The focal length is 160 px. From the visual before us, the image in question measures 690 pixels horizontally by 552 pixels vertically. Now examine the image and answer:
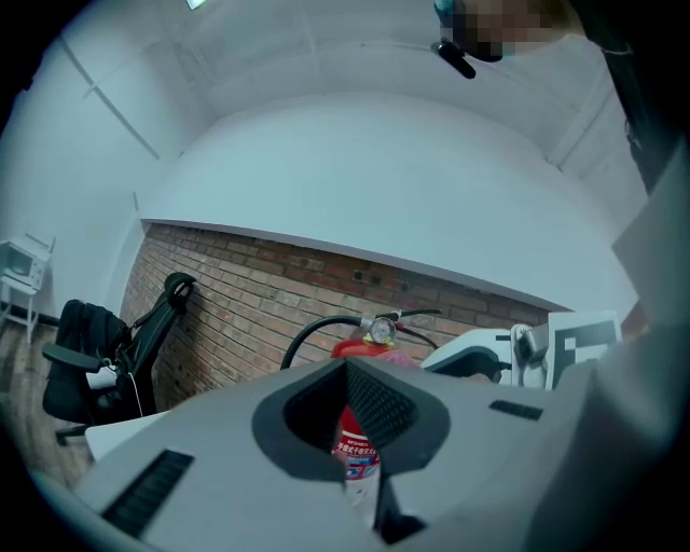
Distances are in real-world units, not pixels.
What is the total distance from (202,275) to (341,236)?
2.770 feet

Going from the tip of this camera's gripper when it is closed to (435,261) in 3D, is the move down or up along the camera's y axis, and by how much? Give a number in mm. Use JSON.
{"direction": "up", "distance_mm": 104}

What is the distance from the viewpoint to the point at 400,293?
0.624 m

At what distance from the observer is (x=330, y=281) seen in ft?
2.209

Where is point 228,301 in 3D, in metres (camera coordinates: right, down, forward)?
(-0.564, 0.122, 0.701)

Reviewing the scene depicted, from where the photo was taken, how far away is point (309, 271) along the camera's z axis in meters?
0.698

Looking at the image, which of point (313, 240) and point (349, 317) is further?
point (313, 240)

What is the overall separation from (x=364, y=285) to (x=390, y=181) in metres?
0.457

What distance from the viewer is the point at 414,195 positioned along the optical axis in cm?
59.0

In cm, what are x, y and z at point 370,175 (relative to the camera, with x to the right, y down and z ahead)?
(12.1, -44.9, 64.8)

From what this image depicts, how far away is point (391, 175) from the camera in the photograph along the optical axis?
0.637 metres

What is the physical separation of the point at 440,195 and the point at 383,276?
16.57 inches

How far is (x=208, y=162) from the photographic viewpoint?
3.125 feet

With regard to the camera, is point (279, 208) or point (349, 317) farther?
point (279, 208)

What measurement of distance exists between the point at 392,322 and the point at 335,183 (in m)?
0.644

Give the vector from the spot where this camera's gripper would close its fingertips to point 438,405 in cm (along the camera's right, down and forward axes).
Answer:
(3.0, -0.2, -6.1)

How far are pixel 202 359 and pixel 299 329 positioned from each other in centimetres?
57.6

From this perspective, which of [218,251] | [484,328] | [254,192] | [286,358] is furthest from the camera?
[218,251]

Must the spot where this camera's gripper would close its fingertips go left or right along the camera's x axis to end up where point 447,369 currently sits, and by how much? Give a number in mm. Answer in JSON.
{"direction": "right", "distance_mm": 106}

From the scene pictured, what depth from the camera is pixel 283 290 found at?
68.5 centimetres

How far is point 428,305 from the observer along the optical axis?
59.6 centimetres

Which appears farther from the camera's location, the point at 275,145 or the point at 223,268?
the point at 275,145

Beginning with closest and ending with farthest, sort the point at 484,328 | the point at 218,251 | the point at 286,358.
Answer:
the point at 286,358, the point at 484,328, the point at 218,251

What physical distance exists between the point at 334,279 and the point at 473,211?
654 mm

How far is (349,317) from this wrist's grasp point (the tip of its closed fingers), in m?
0.142

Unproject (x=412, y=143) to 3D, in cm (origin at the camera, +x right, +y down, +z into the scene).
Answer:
(37.8, -72.3, 70.3)

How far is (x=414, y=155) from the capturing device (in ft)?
2.193
